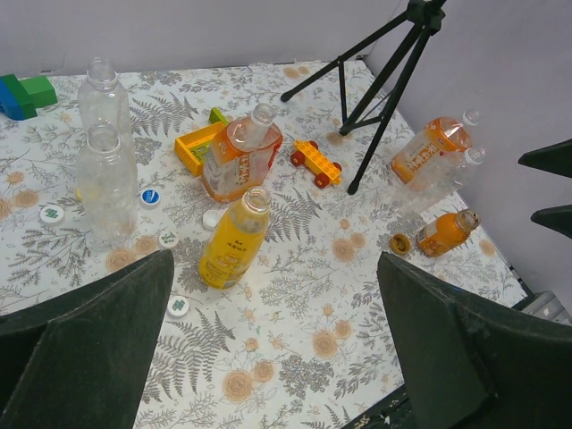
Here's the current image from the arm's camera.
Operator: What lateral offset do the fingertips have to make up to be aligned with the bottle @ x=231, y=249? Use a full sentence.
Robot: For the fingers to line up with the bottle @ x=231, y=249, the hand should shift 56 mm left.
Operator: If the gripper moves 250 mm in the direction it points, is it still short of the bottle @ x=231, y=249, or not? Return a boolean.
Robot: false
